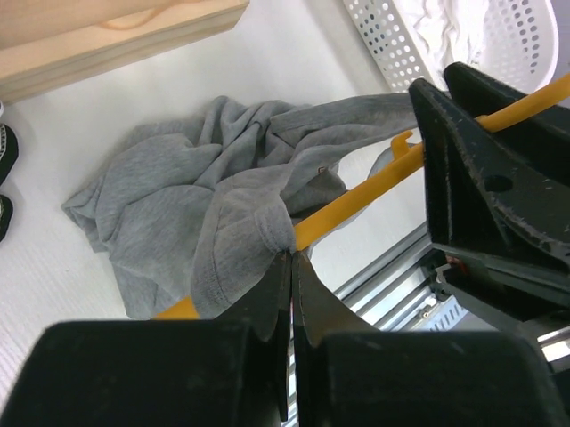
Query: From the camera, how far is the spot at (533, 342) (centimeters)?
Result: I'd estimate 8.4 cm.
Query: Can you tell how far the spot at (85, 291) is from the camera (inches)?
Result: The camera is 11.6 in from the spot at (85, 291).
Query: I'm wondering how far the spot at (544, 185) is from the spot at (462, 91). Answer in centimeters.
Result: ~7.3 cm
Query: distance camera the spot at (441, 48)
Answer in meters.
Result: It's roughly 0.424 m from the lens.
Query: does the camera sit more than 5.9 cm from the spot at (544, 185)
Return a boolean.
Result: True
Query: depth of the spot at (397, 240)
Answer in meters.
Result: Depth: 0.446 m.
